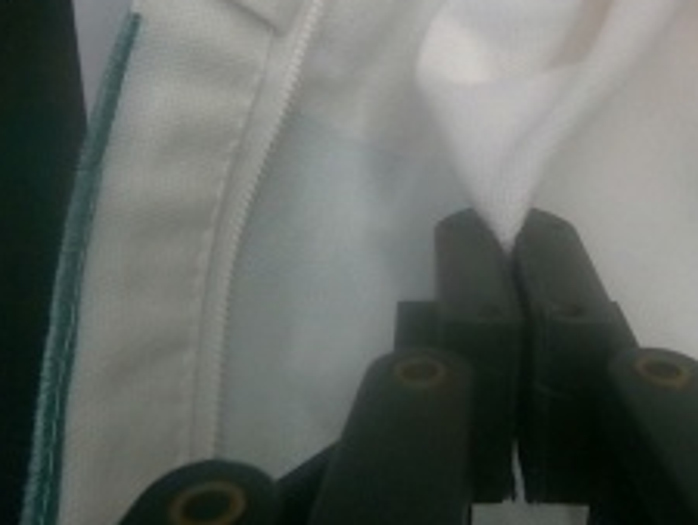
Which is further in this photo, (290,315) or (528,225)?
(290,315)

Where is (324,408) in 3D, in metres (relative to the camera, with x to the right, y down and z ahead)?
(-0.004, 0.029, 0.137)

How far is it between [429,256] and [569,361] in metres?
0.07

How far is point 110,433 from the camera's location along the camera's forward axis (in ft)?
0.38

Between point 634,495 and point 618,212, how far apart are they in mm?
93

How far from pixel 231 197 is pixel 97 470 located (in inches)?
2.22

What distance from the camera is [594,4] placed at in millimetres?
121

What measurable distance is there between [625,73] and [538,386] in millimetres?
75

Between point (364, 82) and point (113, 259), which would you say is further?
point (364, 82)

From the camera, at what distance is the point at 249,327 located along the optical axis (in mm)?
146

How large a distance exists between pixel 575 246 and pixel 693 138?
75mm

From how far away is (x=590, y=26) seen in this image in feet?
0.40

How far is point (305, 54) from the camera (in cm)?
14.6

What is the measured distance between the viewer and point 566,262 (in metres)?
0.09

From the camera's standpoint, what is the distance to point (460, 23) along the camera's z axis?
0.12 meters

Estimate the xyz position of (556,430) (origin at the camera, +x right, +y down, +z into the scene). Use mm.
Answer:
(24, 20, 78)

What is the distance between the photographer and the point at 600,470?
0.08 meters

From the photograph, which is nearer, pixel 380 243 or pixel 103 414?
pixel 103 414

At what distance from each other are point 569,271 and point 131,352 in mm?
77

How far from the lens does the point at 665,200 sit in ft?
0.48

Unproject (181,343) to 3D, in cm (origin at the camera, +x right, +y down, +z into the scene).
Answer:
(-3.1, 1.5, 13.5)
